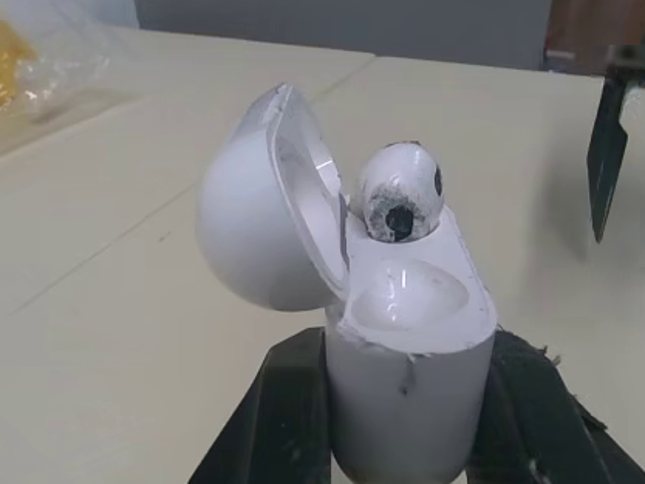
Which is the more distant of the spot at (359, 303) and the spot at (88, 263)? spot at (88, 263)
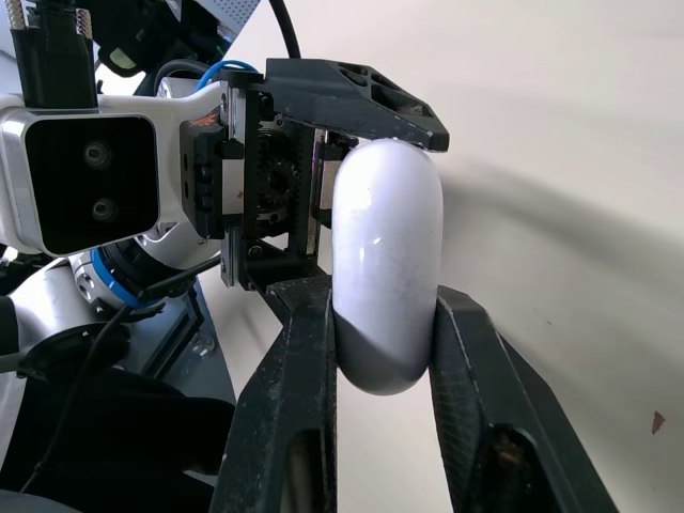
Which is the more distant of the spot at (320, 99) and the spot at (292, 252)? spot at (292, 252)
